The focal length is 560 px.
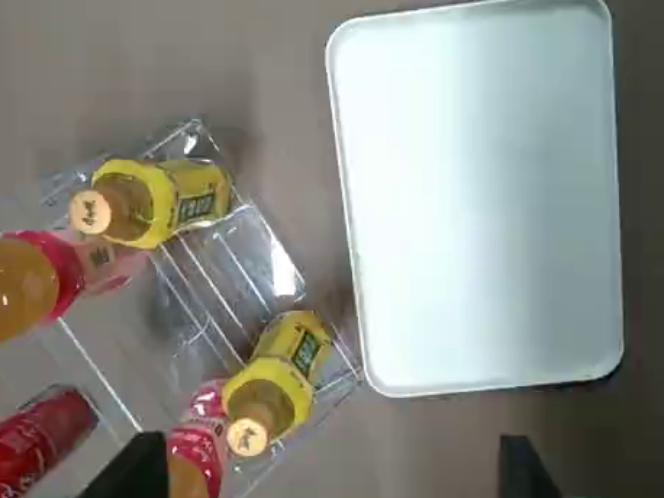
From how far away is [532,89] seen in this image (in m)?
0.530

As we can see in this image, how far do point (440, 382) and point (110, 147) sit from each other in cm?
41.9

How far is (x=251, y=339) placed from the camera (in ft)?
1.981

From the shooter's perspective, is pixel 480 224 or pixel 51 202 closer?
pixel 480 224

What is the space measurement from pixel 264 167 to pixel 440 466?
14.66 inches

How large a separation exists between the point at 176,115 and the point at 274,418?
330 millimetres

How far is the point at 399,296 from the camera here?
57.8cm

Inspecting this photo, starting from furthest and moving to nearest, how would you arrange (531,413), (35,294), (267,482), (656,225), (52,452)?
(267,482) → (531,413) → (656,225) → (52,452) → (35,294)

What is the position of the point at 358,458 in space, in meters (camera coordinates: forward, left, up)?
(0.616, -0.030, -0.231)

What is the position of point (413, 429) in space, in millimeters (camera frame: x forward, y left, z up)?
(603, -89, -196)

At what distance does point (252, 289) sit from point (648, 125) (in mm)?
425

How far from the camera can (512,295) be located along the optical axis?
0.564 metres

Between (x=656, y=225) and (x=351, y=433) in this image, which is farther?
(x=351, y=433)

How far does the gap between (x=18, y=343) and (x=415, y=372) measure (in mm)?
441

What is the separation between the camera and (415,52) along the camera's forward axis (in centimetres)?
53.8

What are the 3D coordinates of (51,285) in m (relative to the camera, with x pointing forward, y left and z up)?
(0.379, 0.184, -0.024)

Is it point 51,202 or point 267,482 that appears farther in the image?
point 267,482

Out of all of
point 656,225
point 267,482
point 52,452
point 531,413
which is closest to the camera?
point 52,452

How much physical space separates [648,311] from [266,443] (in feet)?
1.341

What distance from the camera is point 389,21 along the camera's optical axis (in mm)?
535

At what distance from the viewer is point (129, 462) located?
124mm

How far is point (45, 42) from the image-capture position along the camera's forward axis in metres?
0.581

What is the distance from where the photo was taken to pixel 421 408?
598 millimetres
